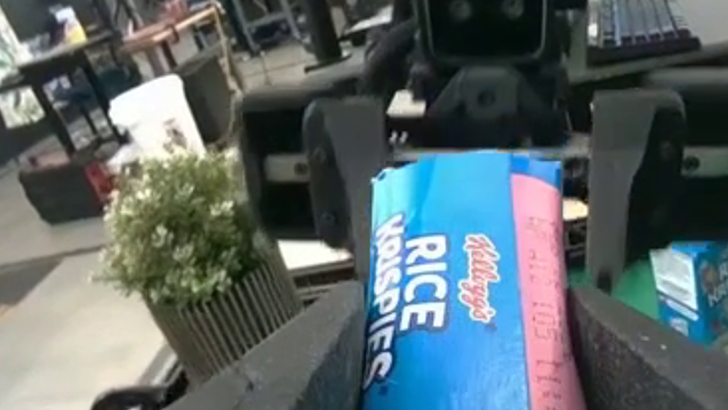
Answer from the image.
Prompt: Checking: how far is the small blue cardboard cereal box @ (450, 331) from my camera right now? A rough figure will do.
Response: I'd estimate 9 centimeters.

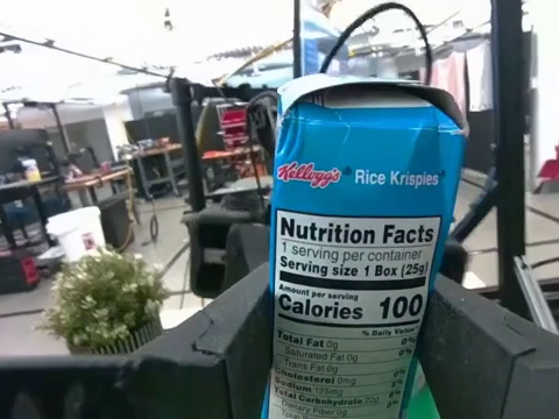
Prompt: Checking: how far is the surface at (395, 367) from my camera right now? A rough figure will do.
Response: I'd estimate 9 centimeters.

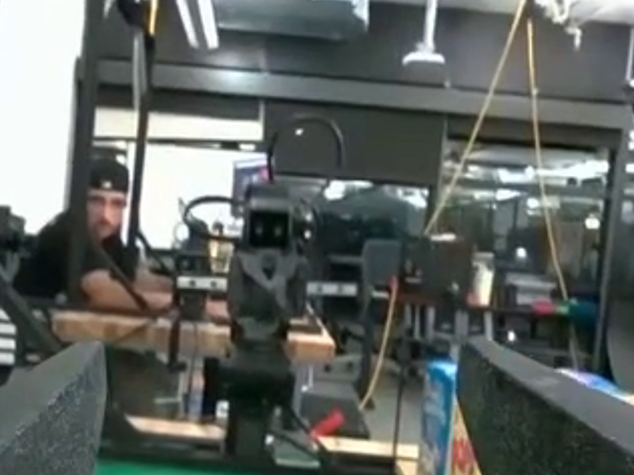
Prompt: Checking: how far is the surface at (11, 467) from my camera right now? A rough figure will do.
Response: I'd estimate 7 centimeters.

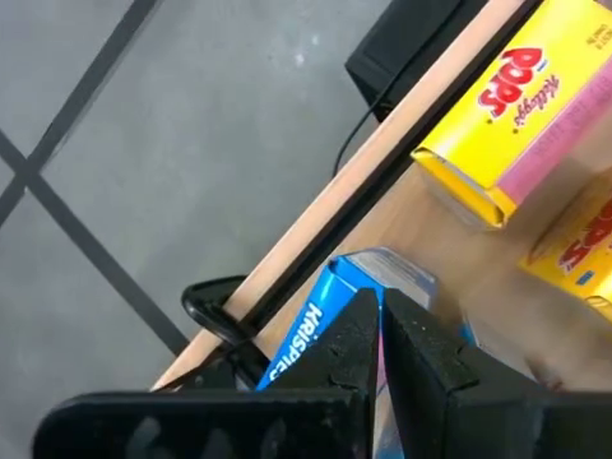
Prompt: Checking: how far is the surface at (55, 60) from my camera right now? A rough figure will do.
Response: I'd estimate 150 centimeters.

